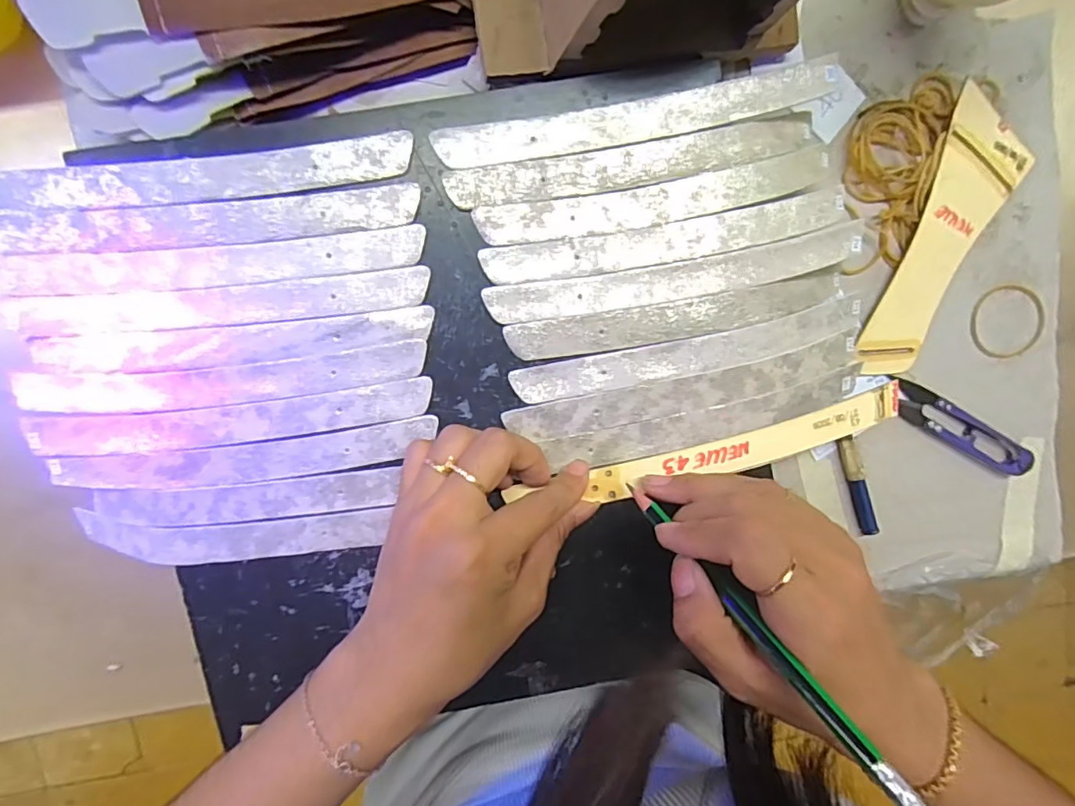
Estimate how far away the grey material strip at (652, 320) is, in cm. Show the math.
Endpoints: (509, 348), (841, 287)
Physical size ~ 17.3 cm
Size in the image = sqrt((841 - 509)**2 + (348 - 287)**2) = 338 px
Focal length ~ 540 px
Depth = focal length * physical size / size in the image = 540 * 17.3 / 338 = 27.6 cm
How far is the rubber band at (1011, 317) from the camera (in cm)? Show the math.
Endpoints: (969, 323), (1045, 323)
Physical size ~ 4.6 cm
Size in the image = 1045 - 969 = 76 px
Depth = focal length * physical size / size in the image = 540 * 4.6 / 76 = 32.7 cm
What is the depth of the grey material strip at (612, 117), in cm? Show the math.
Endpoints: (438, 156), (832, 82)
Physical size ~ 18.6 cm
Size in the image = sqrt((832 - 438)**2 + (156 - 82)**2) = 401 px
Depth = focal length * physical size / size in the image = 540 * 18.6 / 401 = 25.0 cm
